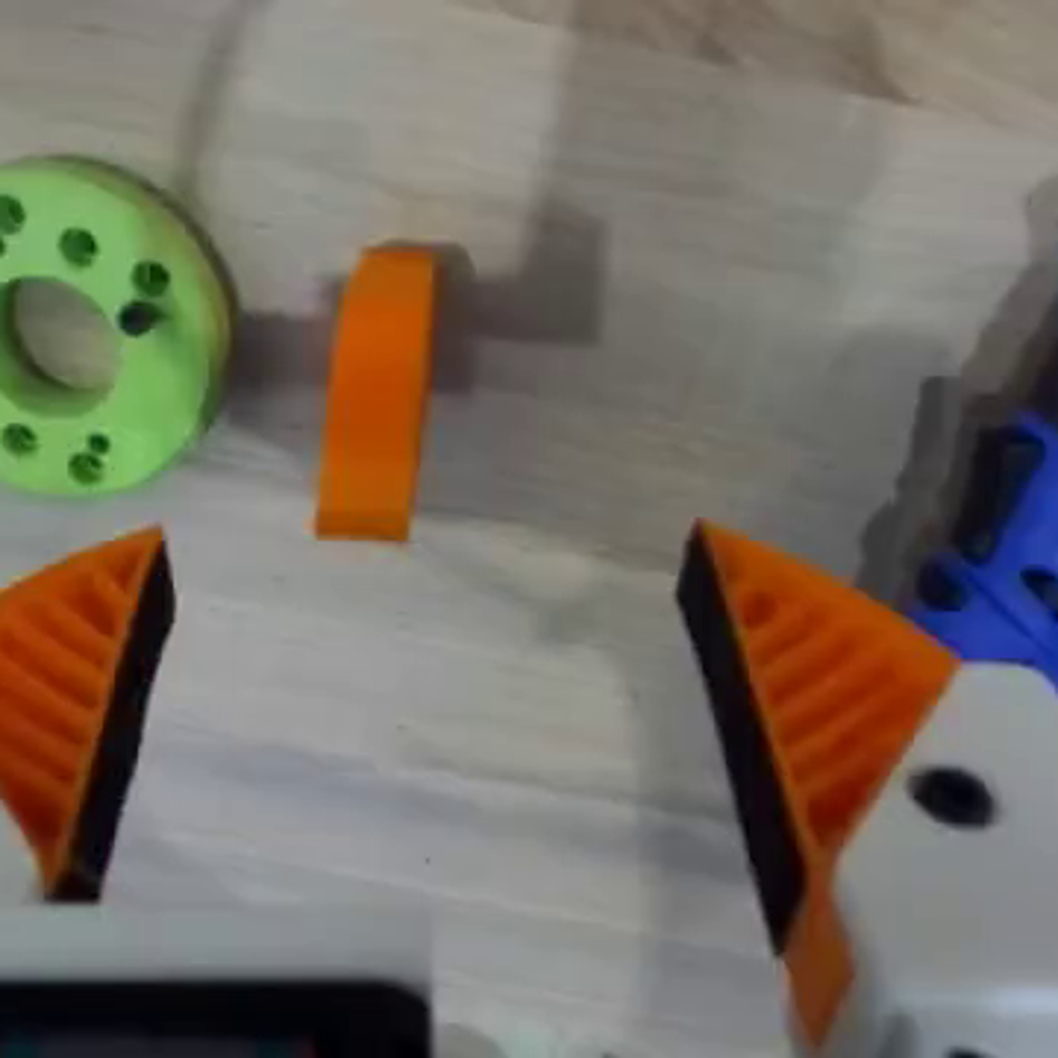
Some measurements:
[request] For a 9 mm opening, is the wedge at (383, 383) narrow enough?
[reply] No
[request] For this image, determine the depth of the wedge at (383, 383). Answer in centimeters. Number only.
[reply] 23.0
